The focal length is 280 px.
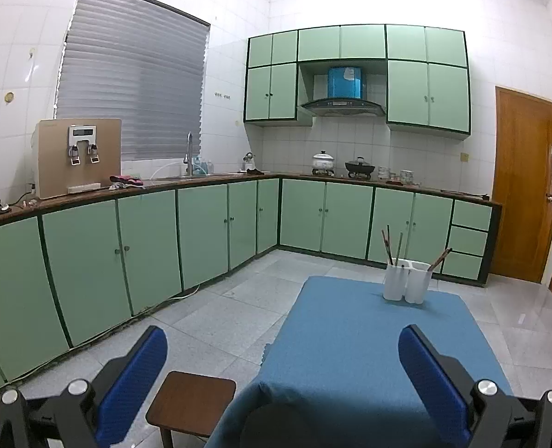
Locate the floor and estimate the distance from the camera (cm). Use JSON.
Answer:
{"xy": [207, 317], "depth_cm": 162.1}

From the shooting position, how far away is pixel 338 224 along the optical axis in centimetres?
265.8

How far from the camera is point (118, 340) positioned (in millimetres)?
1279

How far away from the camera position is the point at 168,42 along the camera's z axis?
1949 millimetres

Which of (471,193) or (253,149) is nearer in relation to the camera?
(471,193)

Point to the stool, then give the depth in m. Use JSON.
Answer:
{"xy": [191, 402], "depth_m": 0.716}

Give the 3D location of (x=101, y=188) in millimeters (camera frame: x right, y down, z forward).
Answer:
(-990, -222, 1390)

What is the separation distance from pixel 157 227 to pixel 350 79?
7.573 feet

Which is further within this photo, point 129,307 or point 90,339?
point 129,307

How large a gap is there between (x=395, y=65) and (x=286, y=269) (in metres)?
2.164

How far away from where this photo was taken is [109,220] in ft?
4.184

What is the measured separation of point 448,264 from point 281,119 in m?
2.194

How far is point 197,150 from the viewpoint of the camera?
251.2 centimetres

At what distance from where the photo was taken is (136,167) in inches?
77.29

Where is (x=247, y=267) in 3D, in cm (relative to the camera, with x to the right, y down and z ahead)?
(-24.8, 38.0, 246.5)

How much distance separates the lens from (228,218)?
217.7 cm

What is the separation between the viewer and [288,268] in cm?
249.9

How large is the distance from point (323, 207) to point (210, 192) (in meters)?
1.174

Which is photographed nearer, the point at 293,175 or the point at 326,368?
the point at 326,368
